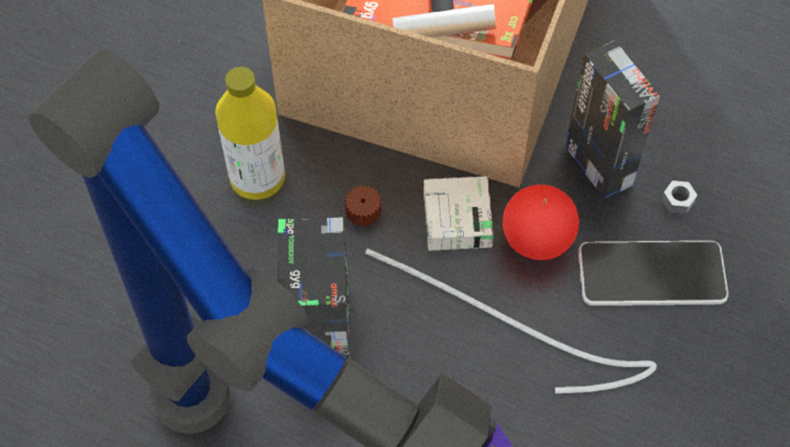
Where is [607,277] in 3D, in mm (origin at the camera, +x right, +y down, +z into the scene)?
(234, 60, 1419)

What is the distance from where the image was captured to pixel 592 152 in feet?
4.756

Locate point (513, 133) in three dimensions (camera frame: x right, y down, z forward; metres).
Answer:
(0.129, -0.097, 1.399)

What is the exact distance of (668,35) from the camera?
5.233ft

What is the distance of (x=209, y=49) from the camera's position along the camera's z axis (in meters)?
1.585

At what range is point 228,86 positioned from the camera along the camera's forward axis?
1.325 m

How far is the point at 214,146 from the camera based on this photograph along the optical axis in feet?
4.970

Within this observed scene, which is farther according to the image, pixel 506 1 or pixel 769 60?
pixel 769 60

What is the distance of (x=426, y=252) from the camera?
1444 mm

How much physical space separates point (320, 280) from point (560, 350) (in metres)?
0.295

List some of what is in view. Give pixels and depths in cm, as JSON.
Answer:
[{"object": "box", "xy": [318, 276], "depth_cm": 125.1}, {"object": "bottle", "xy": [250, 136], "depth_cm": 136.7}]

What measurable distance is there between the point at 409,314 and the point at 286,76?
0.998 feet

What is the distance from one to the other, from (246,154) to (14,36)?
400mm

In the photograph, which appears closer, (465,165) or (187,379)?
(187,379)

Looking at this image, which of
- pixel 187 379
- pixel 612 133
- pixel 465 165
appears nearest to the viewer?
pixel 187 379

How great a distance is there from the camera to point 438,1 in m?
1.424

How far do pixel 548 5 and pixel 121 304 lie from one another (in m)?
0.643

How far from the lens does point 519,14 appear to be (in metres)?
1.441
